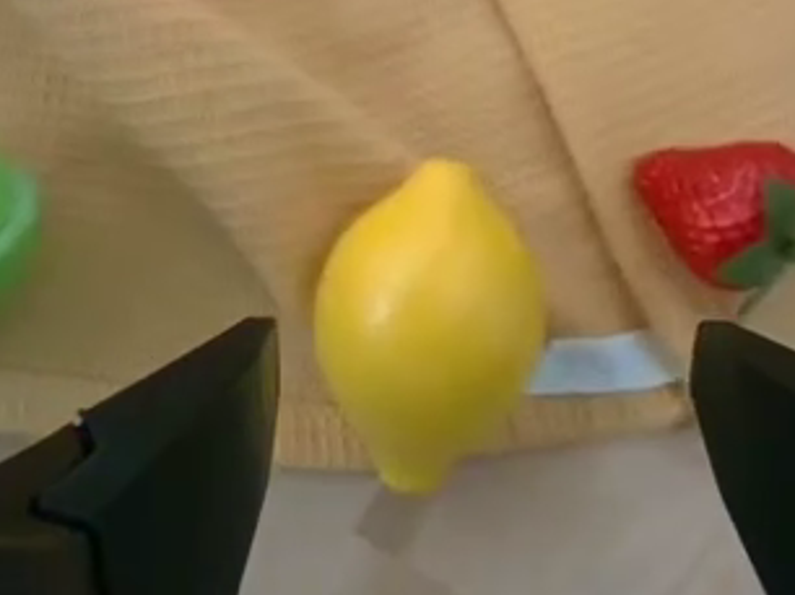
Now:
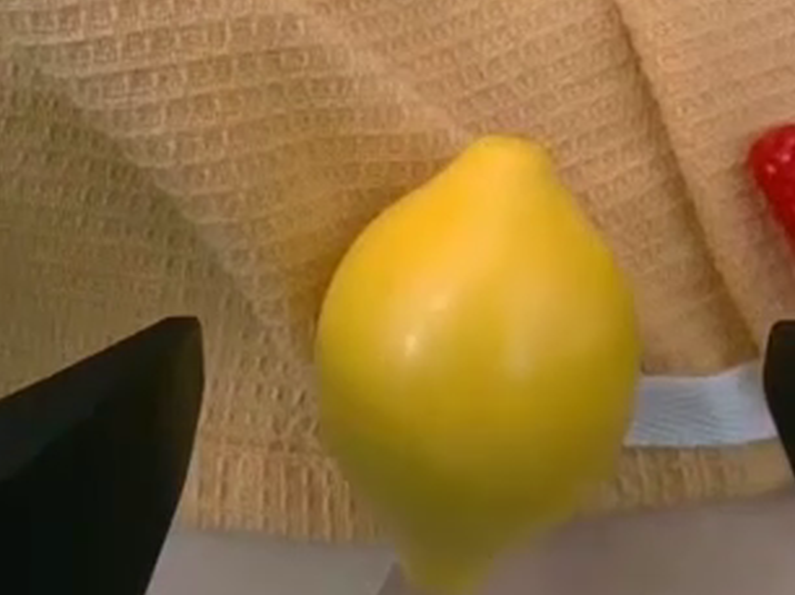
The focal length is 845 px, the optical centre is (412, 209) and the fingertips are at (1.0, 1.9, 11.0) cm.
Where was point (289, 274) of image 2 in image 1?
[295, 263]
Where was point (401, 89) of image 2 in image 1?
[372, 130]
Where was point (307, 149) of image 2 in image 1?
[306, 173]
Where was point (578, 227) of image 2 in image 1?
[501, 229]
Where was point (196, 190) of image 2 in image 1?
[227, 203]
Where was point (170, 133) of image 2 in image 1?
[209, 162]
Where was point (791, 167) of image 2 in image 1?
[659, 180]
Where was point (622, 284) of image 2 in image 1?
[534, 270]
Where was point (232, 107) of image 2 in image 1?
[253, 144]
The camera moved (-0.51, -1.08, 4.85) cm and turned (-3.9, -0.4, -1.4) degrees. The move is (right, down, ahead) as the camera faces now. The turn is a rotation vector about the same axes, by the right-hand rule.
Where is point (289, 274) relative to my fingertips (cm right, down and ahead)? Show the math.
Same point in image 1: (295, 263)
Lens distortion: small
With the camera's turn undone = (295, 263) rotated by (3.9, 0.4, 1.4) degrees = (301, 203)
Disparity in y = 203 - 274 = -71 px
Pixels from centre = 203 - 209 = -6 px
Depth = (focal length × move down - pixels from centre × move ahead) / disparity = (845 × (-1.08) - (-6) × 4.85) / (-71) = (-912.6 - (-29.1)) / (-71) = -883.5 / (-71) = 12.4 cm
Right of the camera = (x - centre x) × depth / focal length = (289 - 412) × 12.4 / 845 = -1.8 cm
Down from the camera = (y - centre y) × depth / focal length = (274 - 209) × 12.4 / 845 = 1.0 cm
From the fingertips = (right, down, depth) - fingertips = (-1.8, 1.0, 12.4) - (1.0, 1.9, 11.0) = (-2.8, -0.9, 1.4) cm
Between the fingers? no
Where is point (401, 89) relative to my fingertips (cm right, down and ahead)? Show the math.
Same point in image 1: (372, 130)
Lens distortion: small
With the camera's turn undone = (372, 130) rotated by (3.9, 0.4, 1.4) degrees = (380, 71)
Disparity in x = 380 - 401 = -21 px
Pixels from centre = 380 - 412 = -32 px
Depth = (focal length × move right - pixels from centre × move ahead) / disparity = (845 × (-0.51) - (-32) × 4.85) / (-21) = (-430.95 - (-155.2)) / (-21) = -275.75 / (-21) = 13.1 cm
Right of the camera = (x - centre x) × depth / focal length = (401 - 412) × 13.1 / 845 = -0.2 cm
Down from the camera = (y - centre y) × depth / focal length = (89 - 209) × 13.1 / 845 = -1.9 cm
From the fingertips = (right, down, depth) - fingertips = (-0.2, -1.9, 13.1) - (1.0, 1.9, 11.0) = (-1.2, -3.8, 2.1) cm
Between the fingers? no
